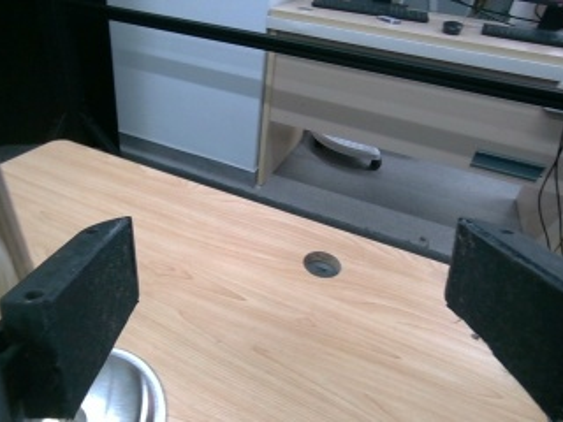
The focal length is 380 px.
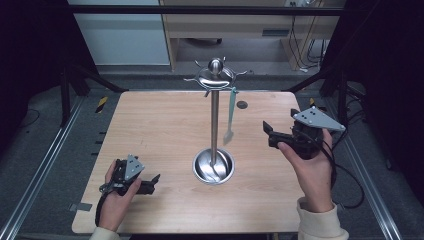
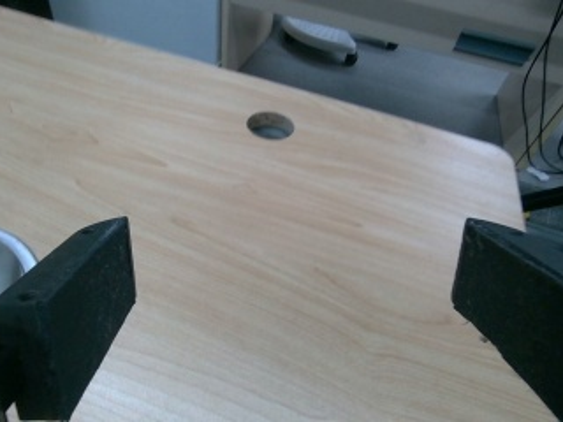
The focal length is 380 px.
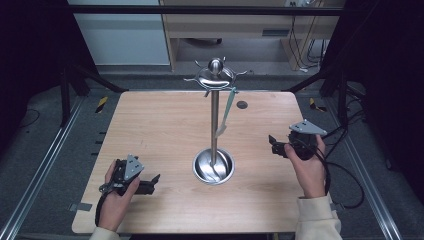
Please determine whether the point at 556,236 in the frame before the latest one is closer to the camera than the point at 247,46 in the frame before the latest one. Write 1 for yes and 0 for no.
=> 1
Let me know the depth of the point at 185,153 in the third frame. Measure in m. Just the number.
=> 0.35
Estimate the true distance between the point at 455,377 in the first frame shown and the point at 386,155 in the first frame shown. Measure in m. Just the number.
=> 1.88
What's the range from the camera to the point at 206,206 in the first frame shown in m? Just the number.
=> 0.58
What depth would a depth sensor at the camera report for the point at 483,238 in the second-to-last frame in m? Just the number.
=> 0.09
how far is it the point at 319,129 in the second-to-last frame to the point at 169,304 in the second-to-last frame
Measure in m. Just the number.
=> 0.24
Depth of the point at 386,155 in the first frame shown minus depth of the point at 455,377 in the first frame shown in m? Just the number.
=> 1.77
